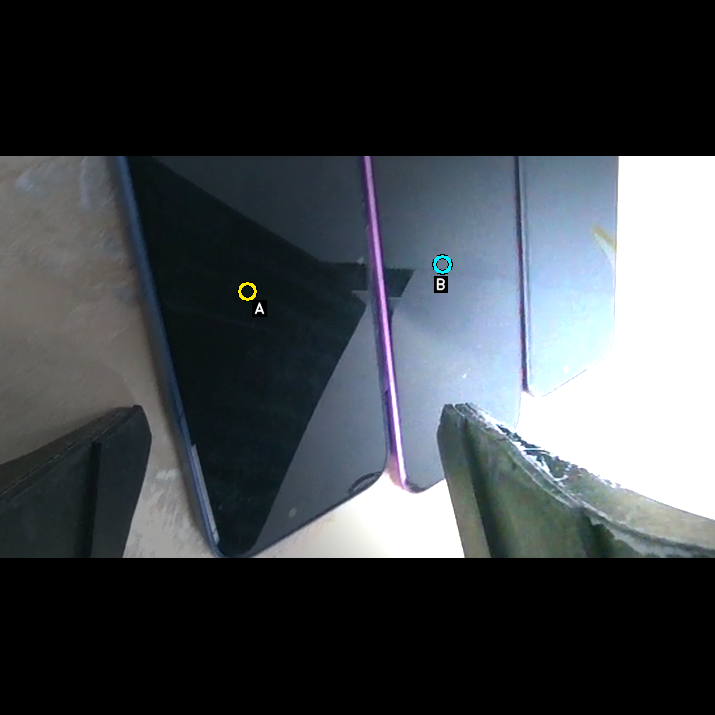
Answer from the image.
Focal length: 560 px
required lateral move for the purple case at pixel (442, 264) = right
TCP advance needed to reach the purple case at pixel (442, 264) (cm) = 6.5
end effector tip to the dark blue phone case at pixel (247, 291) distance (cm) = 3.6
